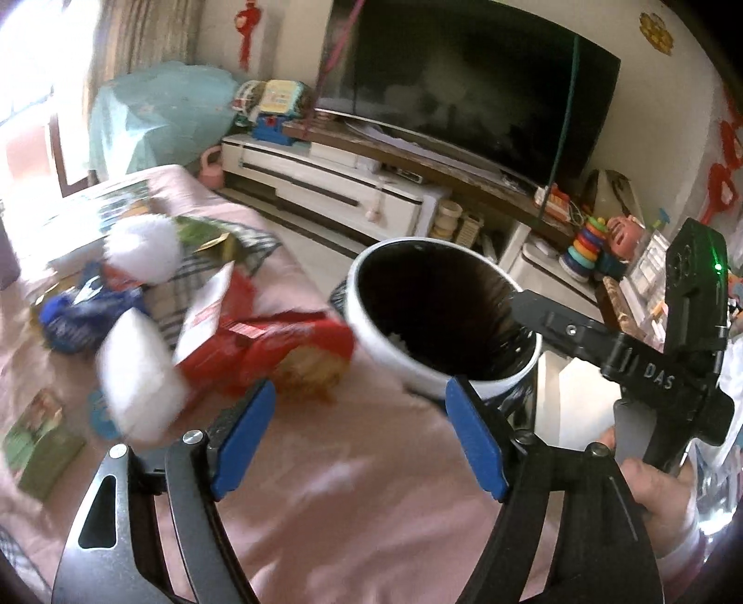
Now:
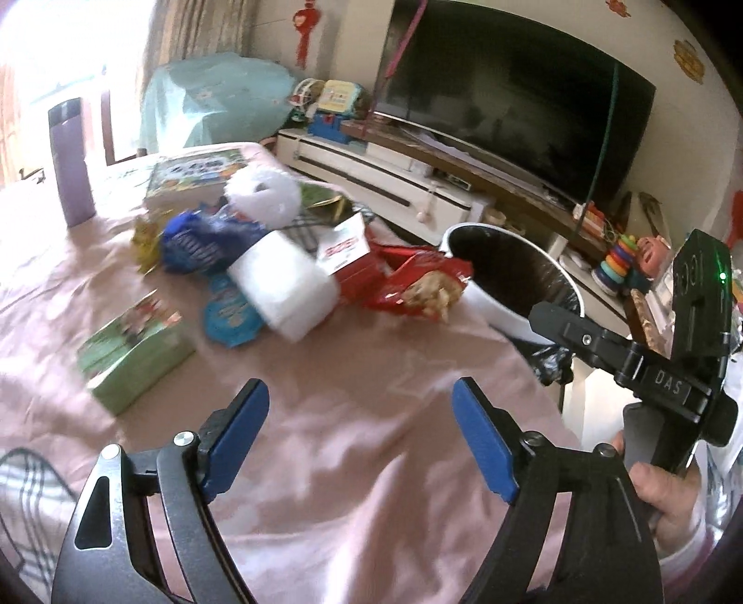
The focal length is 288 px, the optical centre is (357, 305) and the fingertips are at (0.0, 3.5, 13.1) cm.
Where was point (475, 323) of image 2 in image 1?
[381, 388]
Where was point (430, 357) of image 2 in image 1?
[314, 443]
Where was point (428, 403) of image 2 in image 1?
[301, 508]
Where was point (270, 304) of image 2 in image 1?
[119, 409]
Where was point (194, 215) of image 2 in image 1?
[65, 297]
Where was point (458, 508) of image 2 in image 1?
out of view
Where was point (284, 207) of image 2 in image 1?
[161, 261]
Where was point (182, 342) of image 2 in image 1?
[71, 438]
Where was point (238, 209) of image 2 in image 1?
[119, 268]
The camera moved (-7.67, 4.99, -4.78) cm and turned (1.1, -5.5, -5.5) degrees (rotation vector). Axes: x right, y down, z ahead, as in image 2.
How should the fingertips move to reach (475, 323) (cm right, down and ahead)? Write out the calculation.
In image 1: (381, 388)
Lens distortion: small
Corrected for the turn = (381, 388) rotated by (-1.1, 5.5, 5.5) degrees = (401, 398)
Disparity in y = 398 - 323 = 75 px
Pixels from centre = 398 - 305 = 93 px
Depth = (focal length * move down - pixels from centre * move ahead) / disparity = (288 * 4.99 - 93 * (-4.78)) / 75 = (1437.12 - (-444.54)) / 75 = 1881.66 / 75 = 25.1 cm
Right of the camera: about 11.0 cm
Down from the camera: about 1.7 cm
Offset = (right, down, depth) - fingertips = (11.0, 1.7, 25.1) - (0.0, 3.5, 13.1) = (11.0, -1.8, 12.0) cm
Is that point where the fingertips would close? no
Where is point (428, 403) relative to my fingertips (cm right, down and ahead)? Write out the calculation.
In image 1: (301, 508)
Lens distortion: too large to triangulate
Estimated depth: about 18.0 cm
Right of the camera: about 4.7 cm
Down from the camera: about 6.5 cm
Offset = (right, down, depth) - fingertips = (4.7, 6.5, 18.0) - (0.0, 3.5, 13.1) = (4.7, 3.0, 4.9) cm
Is that point where the fingertips would close? no
